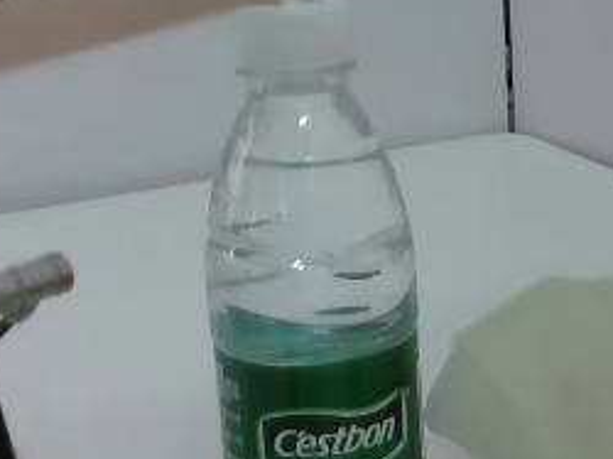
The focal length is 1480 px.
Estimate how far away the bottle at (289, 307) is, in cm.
41.7
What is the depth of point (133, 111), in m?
0.894
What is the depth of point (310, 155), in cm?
40.6
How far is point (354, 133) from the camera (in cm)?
41.3
